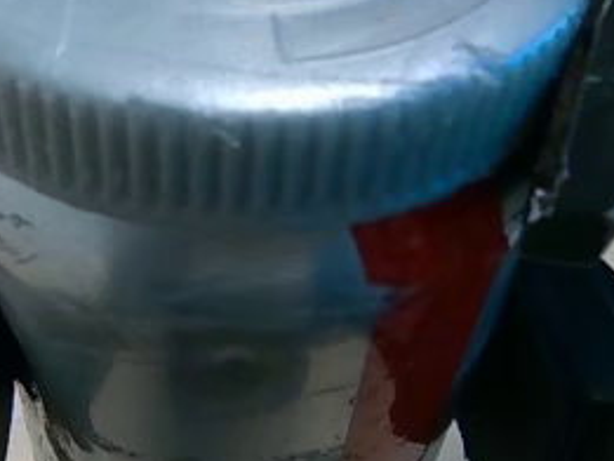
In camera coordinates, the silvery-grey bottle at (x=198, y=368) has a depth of 8.0 centimeters.
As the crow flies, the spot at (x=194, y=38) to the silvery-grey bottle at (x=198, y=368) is 2.9 centimeters.
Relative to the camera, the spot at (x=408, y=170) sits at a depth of 6.9 centimeters.
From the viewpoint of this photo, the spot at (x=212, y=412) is 8.5 centimeters away.
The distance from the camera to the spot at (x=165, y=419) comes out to 8.7 centimeters.
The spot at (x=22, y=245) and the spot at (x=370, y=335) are 3.0 centimeters apart.
